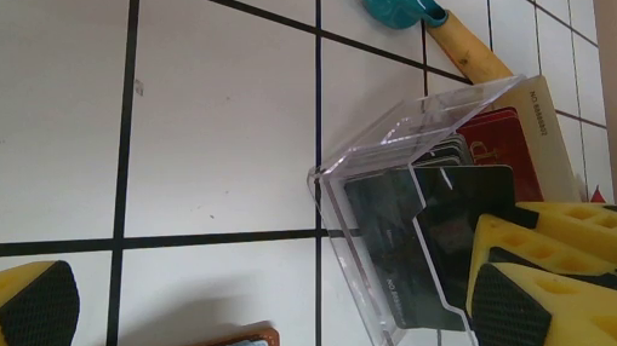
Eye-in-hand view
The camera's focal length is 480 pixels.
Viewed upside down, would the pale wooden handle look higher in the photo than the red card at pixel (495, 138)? no
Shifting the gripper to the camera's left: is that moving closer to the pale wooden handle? no
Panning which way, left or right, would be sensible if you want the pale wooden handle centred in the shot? right
